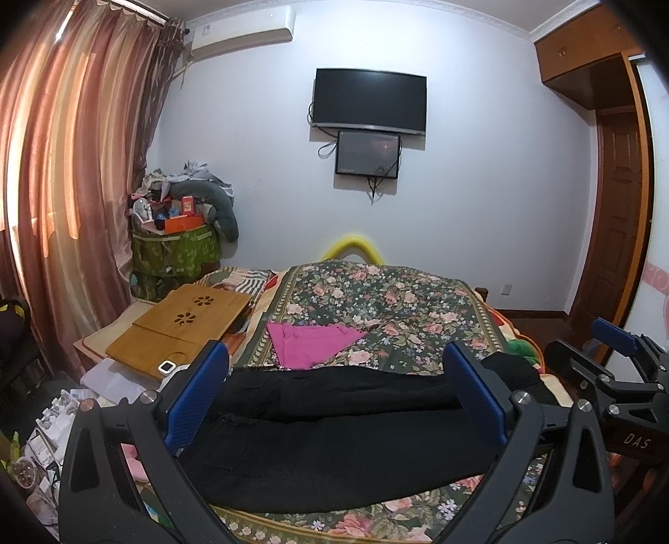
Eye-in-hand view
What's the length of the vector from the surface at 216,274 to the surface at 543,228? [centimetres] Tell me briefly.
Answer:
The distance of the surface at 216,274 from the surface at 543,228 is about 236.3 cm.
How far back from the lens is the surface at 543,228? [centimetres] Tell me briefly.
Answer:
The surface at 543,228 has a depth from the camera of 158.5 cm.
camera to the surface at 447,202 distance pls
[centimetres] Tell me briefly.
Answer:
From the lens, the surface at 447,202 is about 162.0 cm away.
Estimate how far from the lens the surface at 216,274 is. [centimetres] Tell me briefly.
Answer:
The z-distance from the camera to the surface at 216,274 is 117.9 cm.
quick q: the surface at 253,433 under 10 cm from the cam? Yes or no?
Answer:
no
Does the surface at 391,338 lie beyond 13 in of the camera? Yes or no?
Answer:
yes
